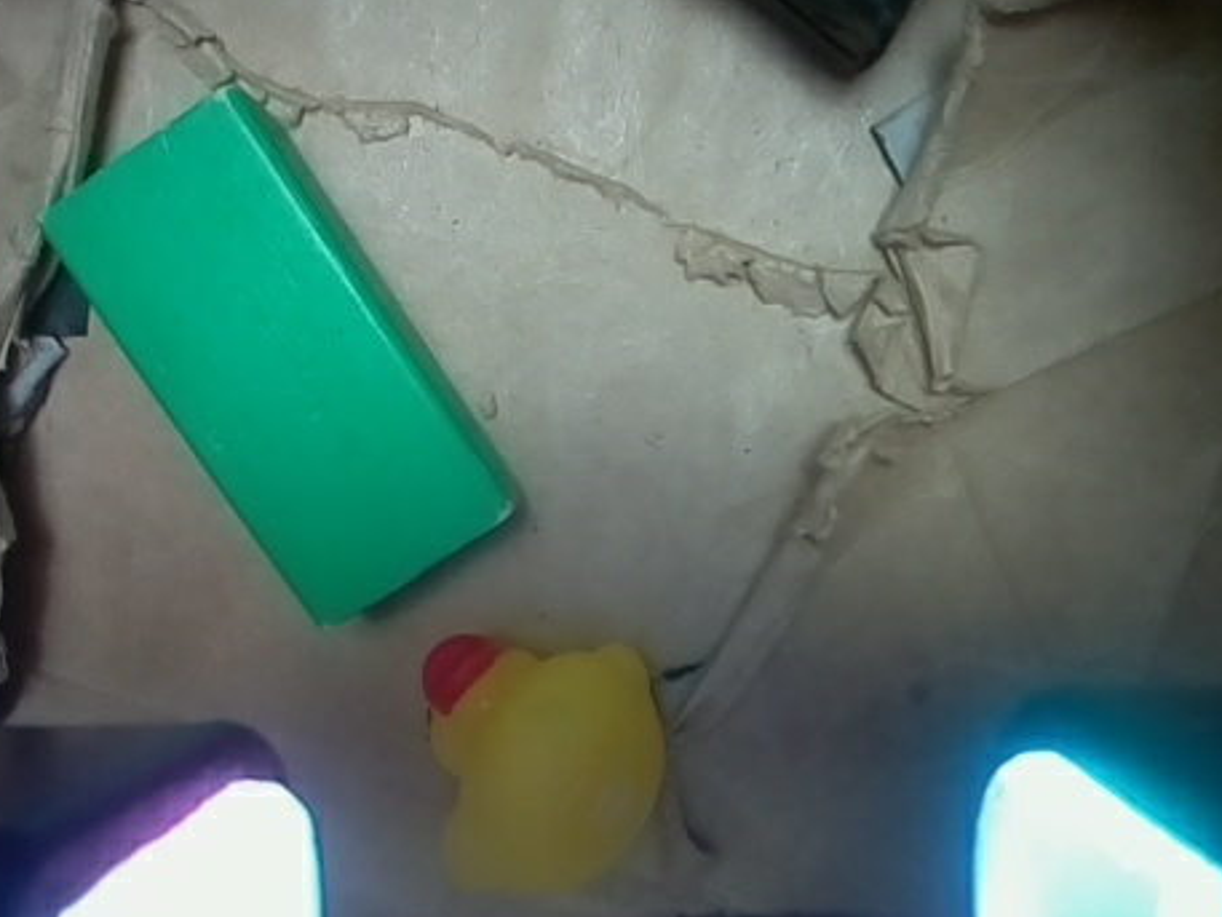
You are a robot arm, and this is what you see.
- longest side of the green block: 6 cm
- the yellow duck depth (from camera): 10 cm
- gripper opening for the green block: 3 cm
